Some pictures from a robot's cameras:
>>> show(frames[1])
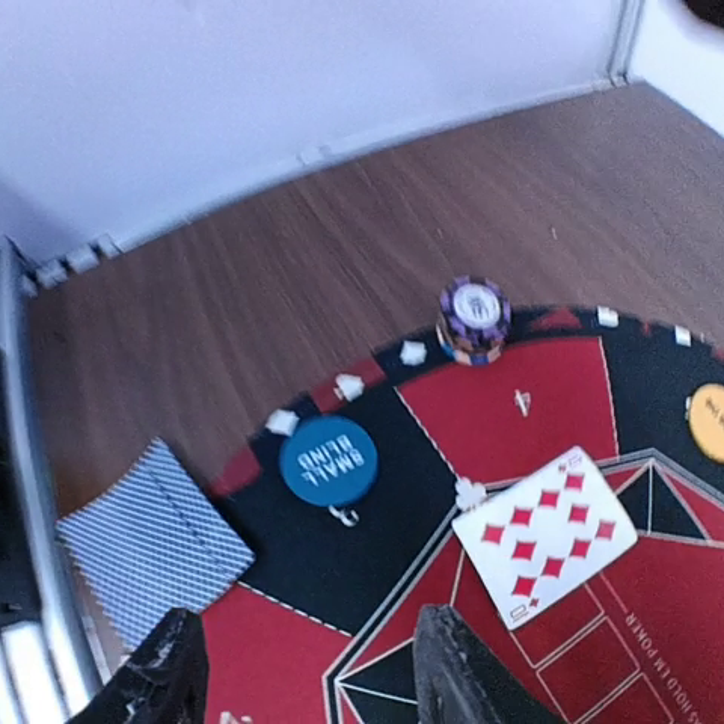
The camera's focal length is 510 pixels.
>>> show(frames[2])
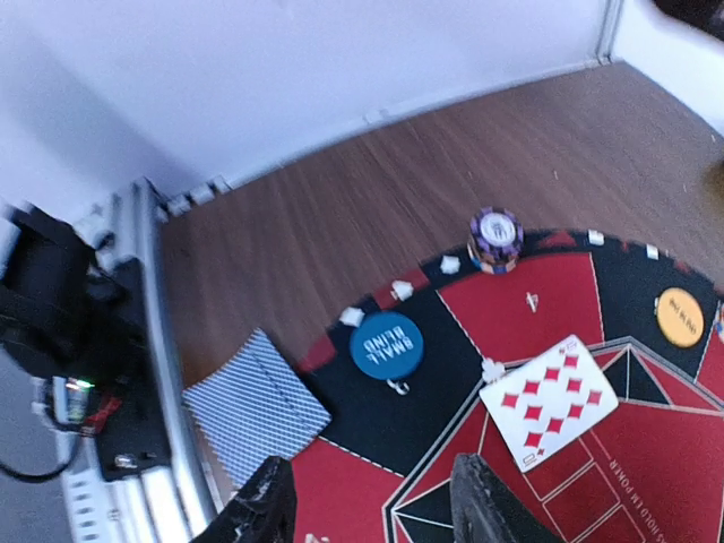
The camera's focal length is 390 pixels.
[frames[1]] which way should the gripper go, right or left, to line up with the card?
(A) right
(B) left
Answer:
(A)
